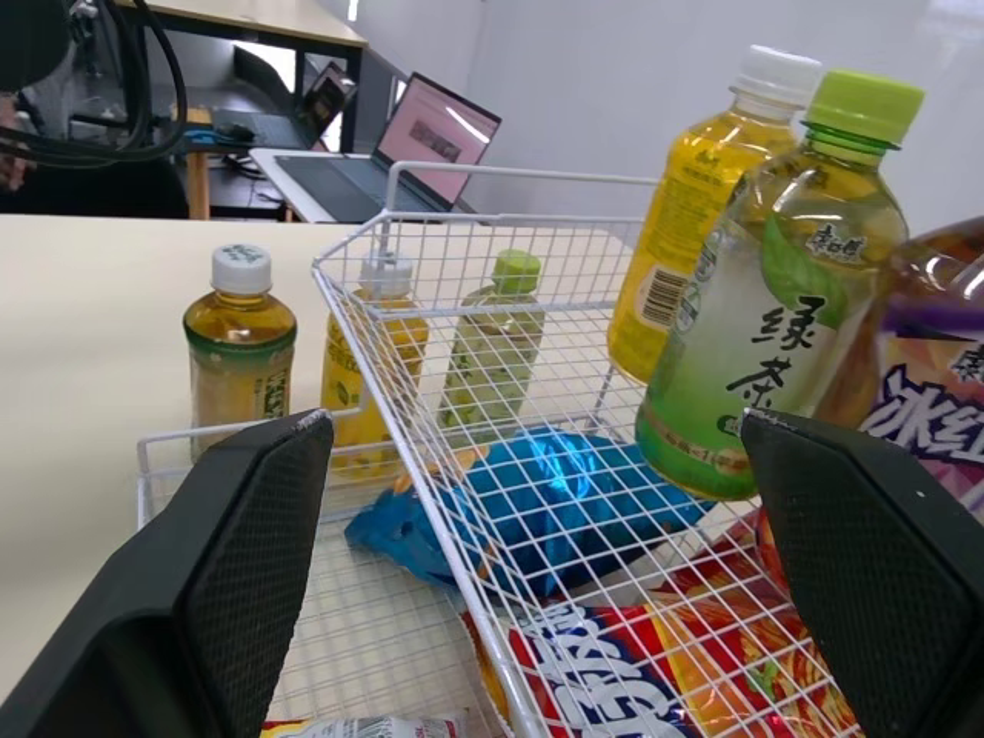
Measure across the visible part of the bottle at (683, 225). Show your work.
Real span ≈ 14.3 cm
Edge pixels: (609, 345), (790, 55)
Span in the image = √((790 − 609)² + (345 − 55)²) = 342 px
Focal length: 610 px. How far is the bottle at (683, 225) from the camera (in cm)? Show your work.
Depth = focal length × real span ÷ span in the image = 610 × 14.3 ÷ 342 = 25.5 cm
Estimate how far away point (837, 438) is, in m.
0.08
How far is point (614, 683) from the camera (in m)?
0.23
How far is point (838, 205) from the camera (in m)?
0.18
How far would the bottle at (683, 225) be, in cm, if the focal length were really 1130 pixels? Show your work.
Depth = focal length × real span ÷ span in the image = 1130 × 14.3 ÷ 342 = 47.2 cm
